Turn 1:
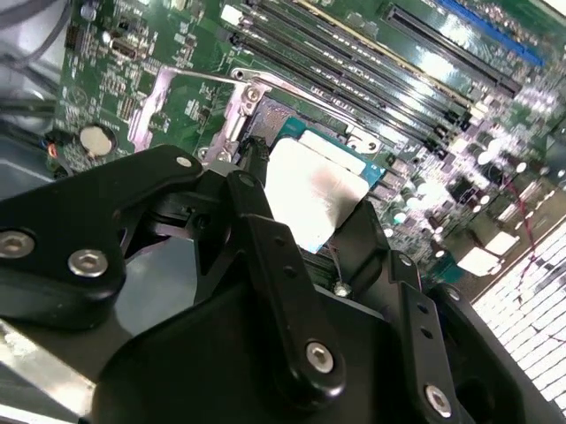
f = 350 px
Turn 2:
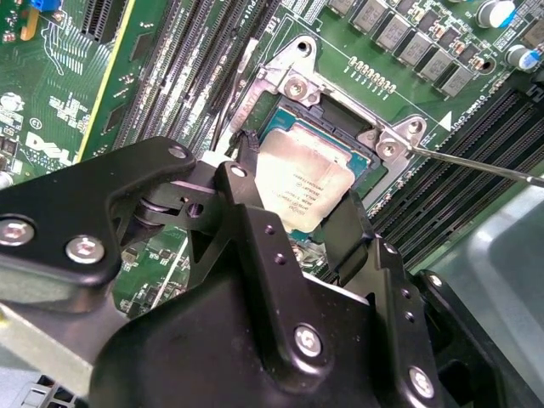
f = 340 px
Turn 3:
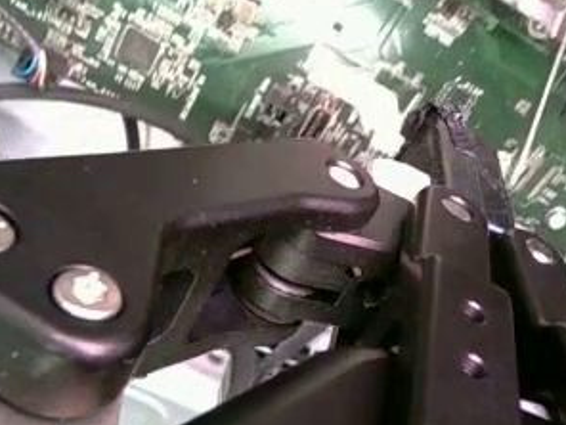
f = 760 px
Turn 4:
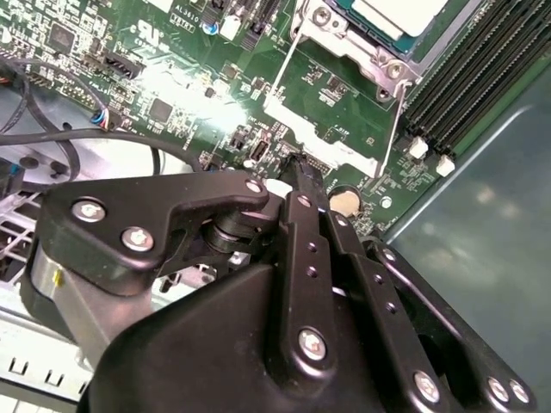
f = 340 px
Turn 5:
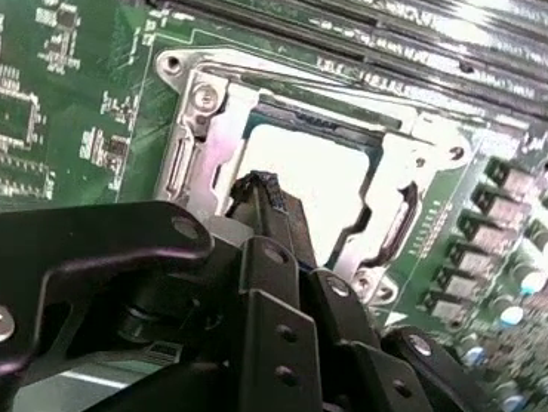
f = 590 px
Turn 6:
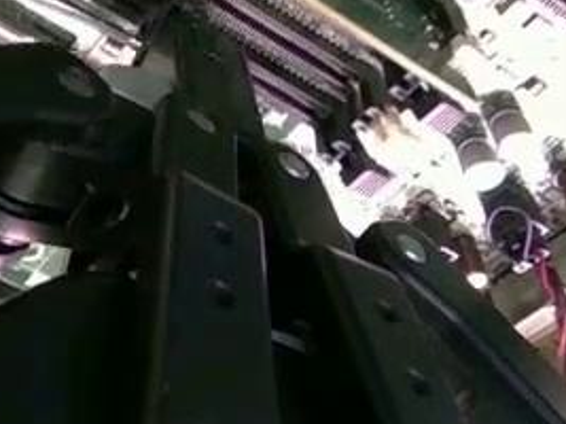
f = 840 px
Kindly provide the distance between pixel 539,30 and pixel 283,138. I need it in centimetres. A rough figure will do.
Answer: 6 cm.
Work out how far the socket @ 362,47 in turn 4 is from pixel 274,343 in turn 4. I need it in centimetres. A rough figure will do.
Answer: 15 cm.
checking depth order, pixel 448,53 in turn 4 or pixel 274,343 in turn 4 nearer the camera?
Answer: Pixel 274,343 in turn 4.
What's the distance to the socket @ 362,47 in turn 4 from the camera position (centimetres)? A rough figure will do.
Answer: 17 cm.
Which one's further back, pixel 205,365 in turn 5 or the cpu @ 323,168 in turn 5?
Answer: The cpu @ 323,168 in turn 5.
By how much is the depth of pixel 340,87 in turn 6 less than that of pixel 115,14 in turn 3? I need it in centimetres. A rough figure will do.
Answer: 7 cm.
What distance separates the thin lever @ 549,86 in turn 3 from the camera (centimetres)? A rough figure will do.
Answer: 23 cm.
